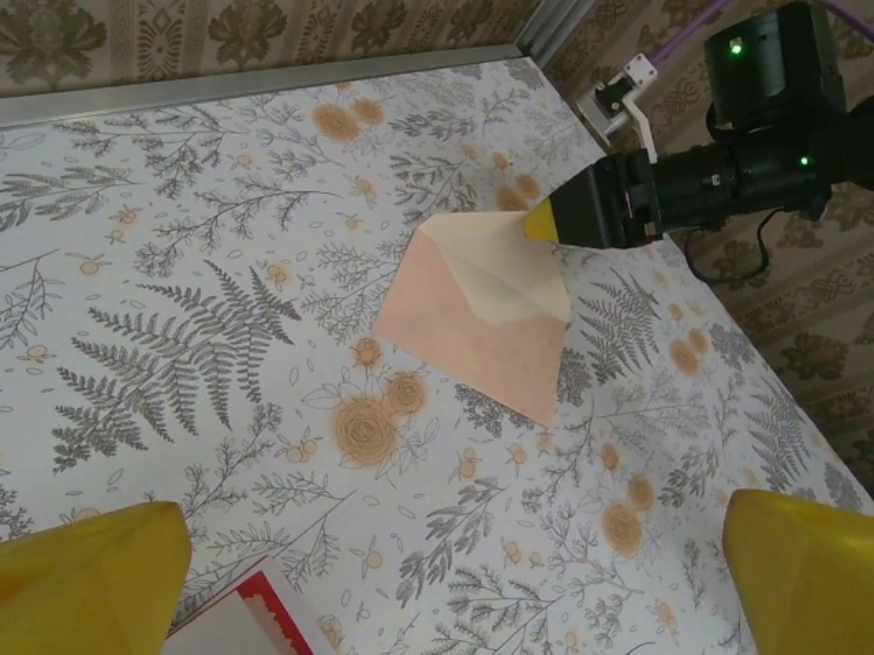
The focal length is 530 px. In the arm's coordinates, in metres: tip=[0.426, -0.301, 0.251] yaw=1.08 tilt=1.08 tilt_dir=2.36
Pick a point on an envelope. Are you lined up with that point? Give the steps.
Envelope: at (473, 314)
Spot straight below the gripper: (256, 601)
Offset right in the picture ≈ 0.144 m
Offset up in the picture ≈ 0.218 m
Picture right, in the arm's axes = (cos(yaw), sin(yaw)) = (cos(1.08), sin(1.08)) = (0.471, 0.882)
Picture up, in the arm's axes = (-sin(yaw), cos(yaw)) = (-0.882, 0.471)
Move = offset right × picture right + offset up × picture up = 0.144 × (0.471, 0.882) + 0.218 × (-0.882, 0.471) = (-0.124, 0.230) m
Target = tip + move = (0.426, -0.301) + (-0.124, 0.230) = (0.302, -0.071) m
Length of the move = √((-0.124)² + 0.230²) = 0.261 m
Lined up (within 0.02 m)? 0.261 ≥ 0.02, so no
